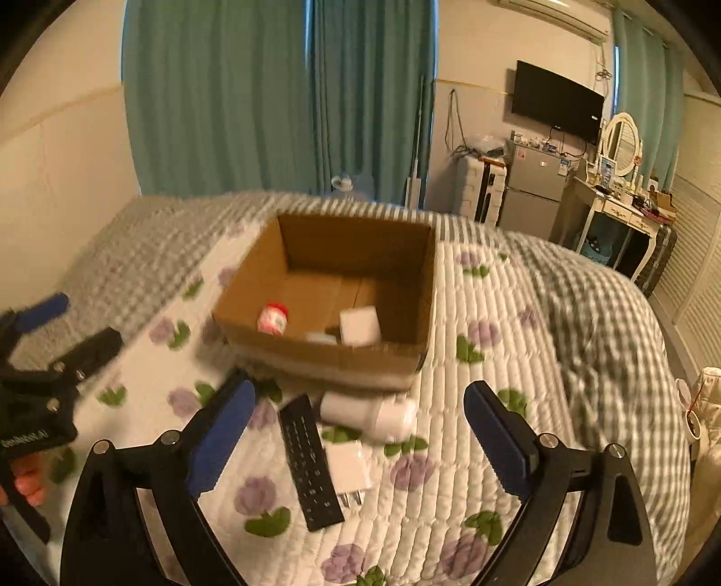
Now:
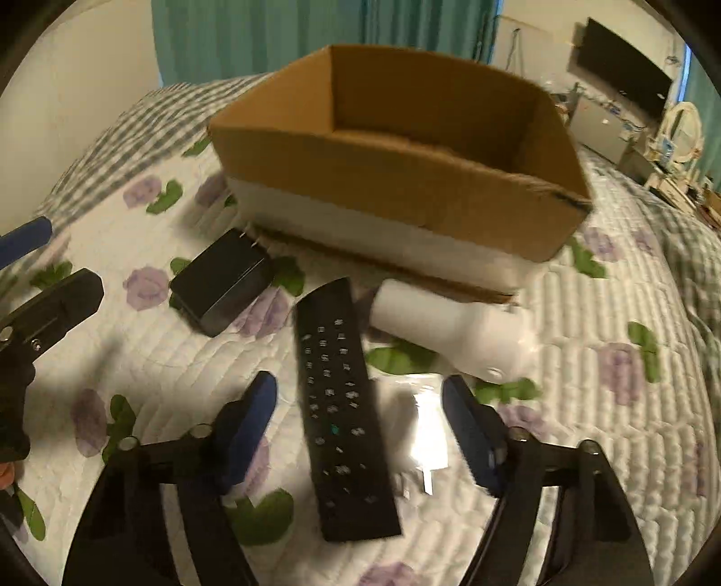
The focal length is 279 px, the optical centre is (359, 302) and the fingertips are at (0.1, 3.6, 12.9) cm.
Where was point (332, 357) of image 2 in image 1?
[301, 438]
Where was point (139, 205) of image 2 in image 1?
[162, 343]
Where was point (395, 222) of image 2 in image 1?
[323, 366]
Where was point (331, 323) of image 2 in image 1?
[299, 419]
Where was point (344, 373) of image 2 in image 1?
[308, 445]
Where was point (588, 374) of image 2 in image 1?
[463, 431]
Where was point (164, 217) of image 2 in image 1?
[182, 352]
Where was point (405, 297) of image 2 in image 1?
[337, 403]
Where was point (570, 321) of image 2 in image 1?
[452, 397]
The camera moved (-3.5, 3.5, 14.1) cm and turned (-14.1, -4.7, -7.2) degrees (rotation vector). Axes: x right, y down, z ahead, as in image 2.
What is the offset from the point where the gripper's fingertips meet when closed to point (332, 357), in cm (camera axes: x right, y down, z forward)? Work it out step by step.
Same point in image 1: (301, 438)
Lens distortion: too large to triangulate
Depth ≈ 14.7 cm
Right of the camera = (x - centre x) · depth / focal length = (332 - 359) · 14.7 / 279 = -1.4 cm
Down from the camera = (y - centre y) · depth / focal length = (357 - 302) · 14.7 / 279 = 2.9 cm
Offset = (right, down, depth) - fingertips = (-1.4, 2.9, 14.7) - (0.1, 3.6, 12.9) = (-1.5, -0.7, 1.8) cm
Between the fingers? no
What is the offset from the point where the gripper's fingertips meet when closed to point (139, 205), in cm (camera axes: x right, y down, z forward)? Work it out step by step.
Same point in image 1: (162, 343)
Lens distortion: too large to triangulate
Depth ≈ 19.0 cm
Right of the camera ≈ -20.9 cm
Down from the camera ≈ -9.3 cm
Offset = (right, down, depth) - fingertips = (-20.9, -9.3, 19.0) - (0.1, 3.6, 12.9) = (-21.0, -12.9, 6.1) cm
Between the fingers? no
